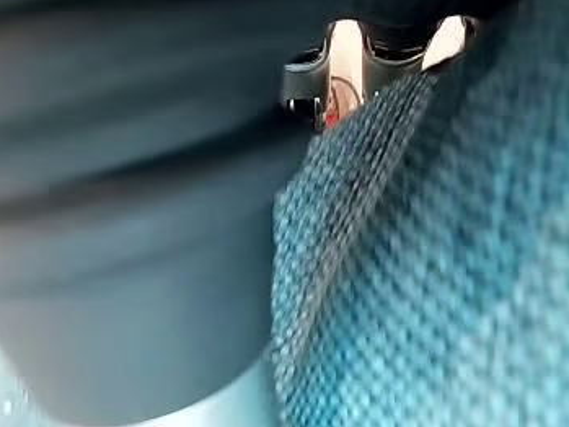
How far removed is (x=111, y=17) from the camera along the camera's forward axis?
4.5cm

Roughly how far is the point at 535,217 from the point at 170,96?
5.0cm

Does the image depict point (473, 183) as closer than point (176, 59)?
No

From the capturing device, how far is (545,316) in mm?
63

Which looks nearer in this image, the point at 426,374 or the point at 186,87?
the point at 186,87

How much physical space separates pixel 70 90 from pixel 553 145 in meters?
0.059

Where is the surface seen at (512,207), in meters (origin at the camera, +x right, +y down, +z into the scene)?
(0.033, -0.001, 0.068)

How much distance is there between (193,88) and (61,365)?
1.57 inches

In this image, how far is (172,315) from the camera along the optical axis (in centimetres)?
6.3

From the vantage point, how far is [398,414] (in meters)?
0.077

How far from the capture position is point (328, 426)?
86mm

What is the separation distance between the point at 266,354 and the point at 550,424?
4.0 cm

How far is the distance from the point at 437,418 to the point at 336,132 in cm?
5.6

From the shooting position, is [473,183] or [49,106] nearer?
[49,106]

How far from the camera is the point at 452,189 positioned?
0.076 meters

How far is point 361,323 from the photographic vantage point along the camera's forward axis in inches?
3.32

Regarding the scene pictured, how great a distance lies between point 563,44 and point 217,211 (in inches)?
2.10

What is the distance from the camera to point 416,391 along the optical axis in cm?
7.5

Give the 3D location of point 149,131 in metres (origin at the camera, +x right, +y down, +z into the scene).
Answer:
(-0.014, -0.008, 0.053)

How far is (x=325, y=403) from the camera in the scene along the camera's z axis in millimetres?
87

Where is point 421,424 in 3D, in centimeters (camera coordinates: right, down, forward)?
(2.1, 3.3, 7.4)
